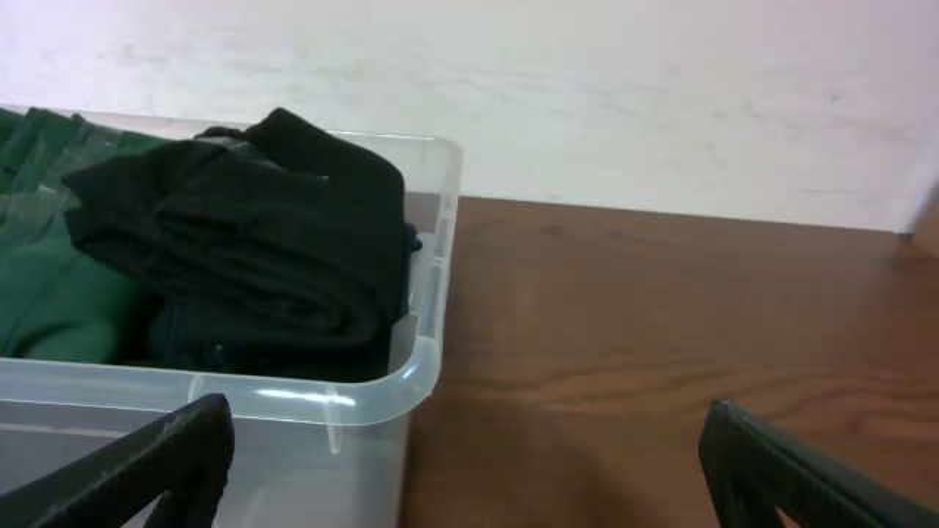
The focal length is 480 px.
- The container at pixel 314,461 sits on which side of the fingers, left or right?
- Going by the photo, left.
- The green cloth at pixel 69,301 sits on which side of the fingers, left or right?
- Going by the photo, left.
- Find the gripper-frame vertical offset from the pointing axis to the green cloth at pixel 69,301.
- It's 23 mm down.
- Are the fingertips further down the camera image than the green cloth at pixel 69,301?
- Yes.
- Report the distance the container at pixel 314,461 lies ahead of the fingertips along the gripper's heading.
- Still 71 mm.
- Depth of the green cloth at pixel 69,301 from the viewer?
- Approximately 191 mm.
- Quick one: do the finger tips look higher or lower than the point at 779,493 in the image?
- The finger tips are higher in the image.
